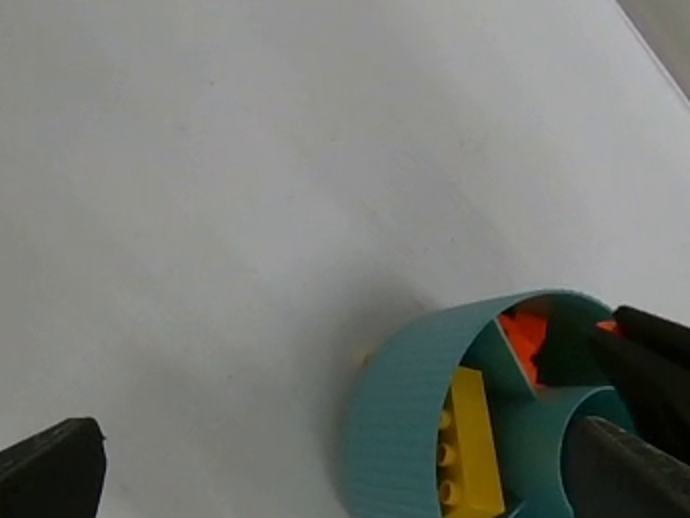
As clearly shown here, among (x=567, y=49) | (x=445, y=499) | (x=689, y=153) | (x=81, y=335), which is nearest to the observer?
(x=445, y=499)

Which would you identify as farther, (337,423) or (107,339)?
(337,423)

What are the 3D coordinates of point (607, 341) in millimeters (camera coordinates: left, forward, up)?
(-91, 269, -29)

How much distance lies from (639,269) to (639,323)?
274 millimetres

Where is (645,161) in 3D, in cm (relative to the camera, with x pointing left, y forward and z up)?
(-20.5, 53.9, 6.6)

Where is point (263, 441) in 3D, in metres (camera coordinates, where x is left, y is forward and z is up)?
(0.038, 0.361, -0.085)

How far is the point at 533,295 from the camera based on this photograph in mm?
337

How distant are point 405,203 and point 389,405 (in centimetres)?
13.2

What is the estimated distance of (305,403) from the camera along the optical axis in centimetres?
37.6

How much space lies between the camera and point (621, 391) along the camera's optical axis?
0.878 ft

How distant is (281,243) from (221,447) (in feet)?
0.33

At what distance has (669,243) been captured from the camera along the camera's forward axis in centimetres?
54.1

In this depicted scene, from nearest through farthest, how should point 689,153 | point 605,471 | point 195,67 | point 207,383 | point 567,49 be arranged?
point 605,471, point 207,383, point 195,67, point 567,49, point 689,153

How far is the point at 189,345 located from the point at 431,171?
0.17 m

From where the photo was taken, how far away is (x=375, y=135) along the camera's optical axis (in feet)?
1.39

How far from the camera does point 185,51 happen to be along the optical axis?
37.5 cm

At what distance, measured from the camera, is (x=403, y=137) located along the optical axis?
0.43 m

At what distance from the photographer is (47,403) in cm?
31.6

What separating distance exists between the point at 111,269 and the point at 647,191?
14.45 inches

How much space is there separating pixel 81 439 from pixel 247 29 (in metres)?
0.29

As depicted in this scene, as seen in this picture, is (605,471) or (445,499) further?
(445,499)

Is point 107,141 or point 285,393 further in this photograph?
point 285,393

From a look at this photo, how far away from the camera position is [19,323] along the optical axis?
1.036 ft
